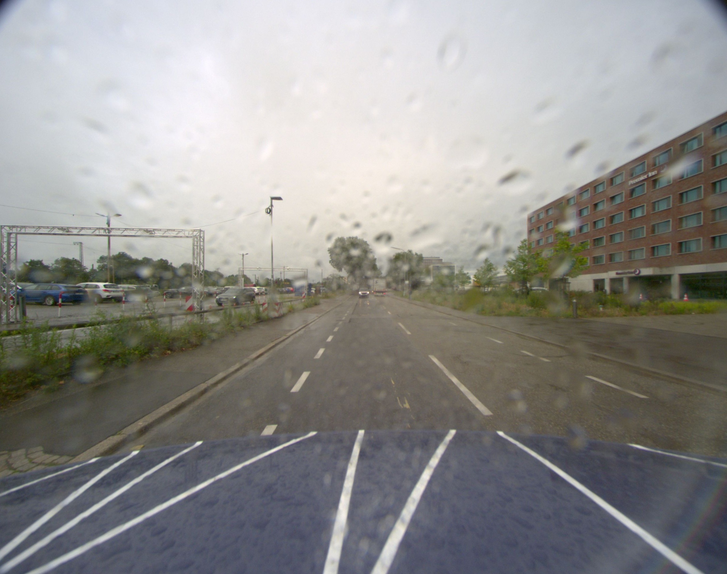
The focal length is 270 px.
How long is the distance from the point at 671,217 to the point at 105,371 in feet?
177

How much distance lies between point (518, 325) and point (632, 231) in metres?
45.3

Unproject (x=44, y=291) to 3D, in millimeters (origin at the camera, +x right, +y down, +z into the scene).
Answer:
(-20857, 307, 17571)

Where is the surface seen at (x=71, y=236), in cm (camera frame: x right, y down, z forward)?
(-1095, -190, 1016)

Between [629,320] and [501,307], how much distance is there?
658 centimetres

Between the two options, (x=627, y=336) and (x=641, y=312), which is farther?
(x=641, y=312)

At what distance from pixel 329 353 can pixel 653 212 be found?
168 ft

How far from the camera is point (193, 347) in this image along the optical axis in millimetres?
7249

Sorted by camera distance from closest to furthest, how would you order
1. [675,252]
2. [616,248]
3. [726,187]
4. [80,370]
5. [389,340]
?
[80,370]
[389,340]
[726,187]
[675,252]
[616,248]

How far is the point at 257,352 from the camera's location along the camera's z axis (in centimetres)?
713

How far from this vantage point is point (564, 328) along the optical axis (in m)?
10.1

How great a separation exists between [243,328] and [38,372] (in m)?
6.47

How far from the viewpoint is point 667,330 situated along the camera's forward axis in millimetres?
9080

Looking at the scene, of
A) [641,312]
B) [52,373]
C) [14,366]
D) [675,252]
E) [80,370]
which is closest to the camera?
[14,366]

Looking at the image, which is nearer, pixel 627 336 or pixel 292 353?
pixel 292 353

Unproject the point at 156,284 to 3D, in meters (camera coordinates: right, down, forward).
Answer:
(-45.94, -0.55, 59.76)

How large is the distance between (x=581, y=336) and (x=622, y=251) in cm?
4668

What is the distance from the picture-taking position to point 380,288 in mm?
57348

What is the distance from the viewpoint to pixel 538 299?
54.1 feet

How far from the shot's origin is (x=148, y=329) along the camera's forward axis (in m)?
6.54

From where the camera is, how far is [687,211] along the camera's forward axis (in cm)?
3293

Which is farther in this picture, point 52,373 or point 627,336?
point 627,336

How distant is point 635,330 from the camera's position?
9.30 m
